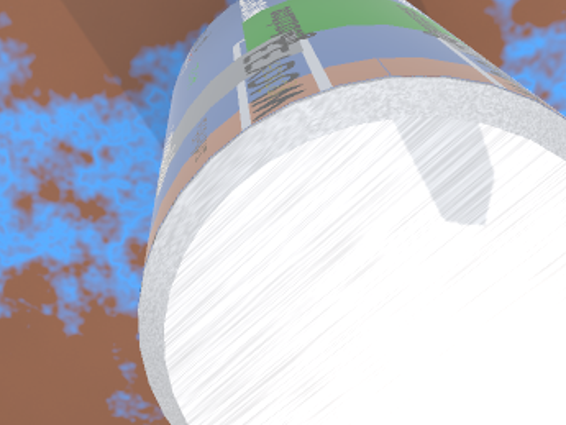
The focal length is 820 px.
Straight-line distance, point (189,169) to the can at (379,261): 0.03 m.
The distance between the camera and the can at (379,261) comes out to 0.11 m.
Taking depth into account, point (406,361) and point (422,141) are 0.03 m apart.
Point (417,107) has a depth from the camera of 0.11 m.
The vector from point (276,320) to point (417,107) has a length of 0.03 m.
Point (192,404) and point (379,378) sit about 0.03 m from each other.
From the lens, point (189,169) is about 0.12 m away.
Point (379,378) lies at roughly 0.12 m from the camera.
